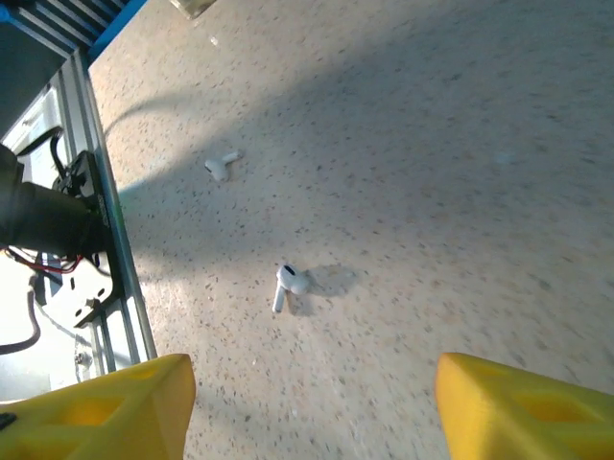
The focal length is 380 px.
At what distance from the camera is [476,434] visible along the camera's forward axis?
0.234 ft

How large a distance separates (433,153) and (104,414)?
21.3 cm

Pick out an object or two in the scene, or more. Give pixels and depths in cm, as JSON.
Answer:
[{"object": "earbud", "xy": [288, 282], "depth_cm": 24.1}]

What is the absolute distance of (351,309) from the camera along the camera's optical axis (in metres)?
0.229

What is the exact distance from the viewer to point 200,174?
0.331 meters

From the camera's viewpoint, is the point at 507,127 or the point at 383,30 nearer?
the point at 507,127

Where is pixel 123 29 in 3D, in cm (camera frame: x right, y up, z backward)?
(-25.5, 28.3, -51.3)

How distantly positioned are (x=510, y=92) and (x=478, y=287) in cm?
11.5

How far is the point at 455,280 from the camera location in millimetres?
204

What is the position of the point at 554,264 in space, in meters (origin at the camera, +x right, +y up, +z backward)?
(0.121, -0.015, -0.183)

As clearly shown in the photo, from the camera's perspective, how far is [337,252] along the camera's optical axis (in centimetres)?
24.4

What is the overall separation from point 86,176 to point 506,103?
406 mm

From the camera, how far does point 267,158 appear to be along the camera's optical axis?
296 mm

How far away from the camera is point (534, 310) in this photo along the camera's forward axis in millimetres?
181

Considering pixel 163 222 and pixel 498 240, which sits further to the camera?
pixel 163 222

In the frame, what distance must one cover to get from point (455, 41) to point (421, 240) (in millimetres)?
134

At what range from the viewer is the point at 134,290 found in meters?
0.334

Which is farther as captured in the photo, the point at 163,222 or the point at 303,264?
the point at 163,222
